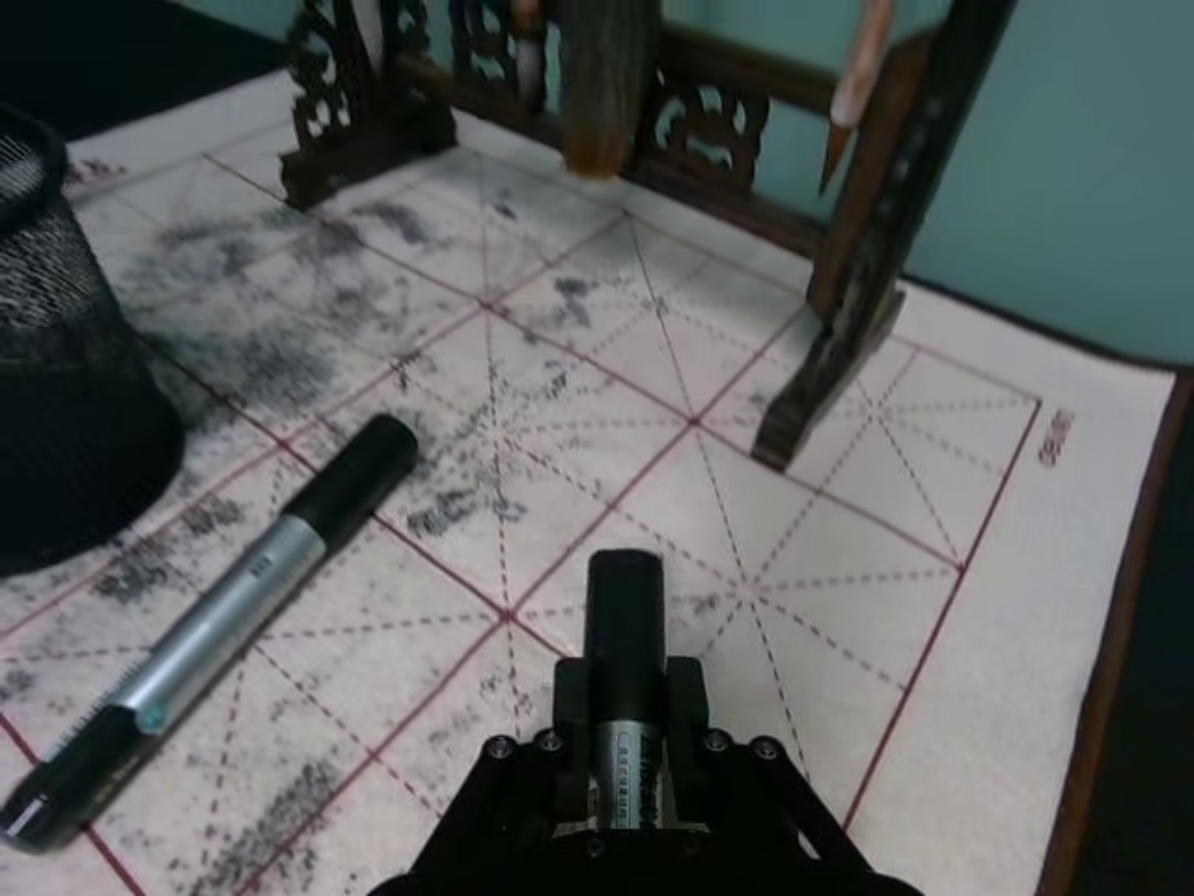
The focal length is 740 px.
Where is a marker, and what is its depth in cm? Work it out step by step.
Location: (226, 628)
Opposite edges: (183, 612), (232, 660)
Apparent size = sqrt((232 - 183)^2 + (660 - 612)^2) = 69 px
Real size: about 1.7 cm
Depth = focal length * real size / apparent size = 740 * 1.7 / 69 = 18.2 cm
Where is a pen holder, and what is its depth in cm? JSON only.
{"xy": [56, 372], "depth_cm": 18.1}
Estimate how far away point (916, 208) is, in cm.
21.1
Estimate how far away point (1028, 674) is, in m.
0.200
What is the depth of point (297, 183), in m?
0.332
